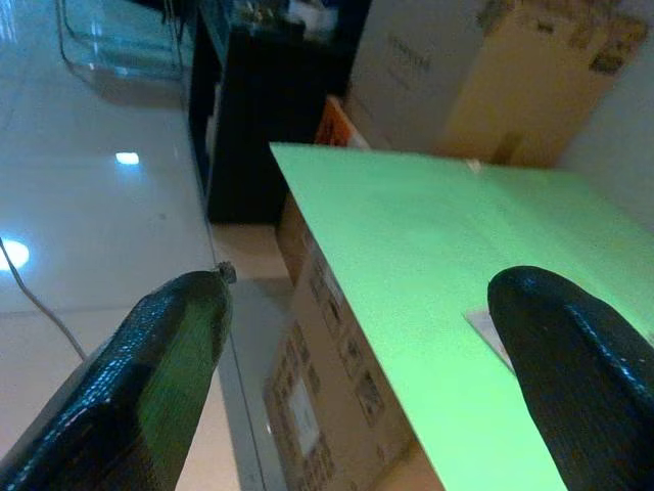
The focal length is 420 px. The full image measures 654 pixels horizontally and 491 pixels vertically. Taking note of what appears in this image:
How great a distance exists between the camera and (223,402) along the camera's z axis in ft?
2.667

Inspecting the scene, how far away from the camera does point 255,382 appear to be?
863 mm

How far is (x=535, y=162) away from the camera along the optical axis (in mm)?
829

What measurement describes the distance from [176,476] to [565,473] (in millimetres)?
69

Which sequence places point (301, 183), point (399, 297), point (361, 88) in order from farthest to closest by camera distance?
point (361, 88) → point (301, 183) → point (399, 297)

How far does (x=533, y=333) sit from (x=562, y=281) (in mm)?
13

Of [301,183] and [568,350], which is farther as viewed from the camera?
[301,183]

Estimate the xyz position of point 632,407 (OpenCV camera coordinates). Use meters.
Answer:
(0.043, 0.023, 0.059)

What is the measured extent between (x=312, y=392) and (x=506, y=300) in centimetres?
59.9

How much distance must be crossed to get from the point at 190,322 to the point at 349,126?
2.803ft

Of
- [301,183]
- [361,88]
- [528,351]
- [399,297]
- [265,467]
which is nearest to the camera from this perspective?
[528,351]

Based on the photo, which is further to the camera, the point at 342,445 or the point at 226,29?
the point at 226,29

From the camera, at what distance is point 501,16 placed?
568 mm

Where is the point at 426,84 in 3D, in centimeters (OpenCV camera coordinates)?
(16.5, -27.1, 69.5)

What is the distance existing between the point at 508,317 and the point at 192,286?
69 mm

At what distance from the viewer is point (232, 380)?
84.8 cm

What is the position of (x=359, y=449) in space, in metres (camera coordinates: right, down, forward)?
(0.038, 0.253, 0.515)

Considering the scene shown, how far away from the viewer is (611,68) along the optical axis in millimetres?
718

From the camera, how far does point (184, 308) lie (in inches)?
3.04

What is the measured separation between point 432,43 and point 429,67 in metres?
0.037

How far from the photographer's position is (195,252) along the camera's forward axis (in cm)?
103.5

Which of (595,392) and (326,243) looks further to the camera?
(326,243)

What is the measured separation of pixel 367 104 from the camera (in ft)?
2.791
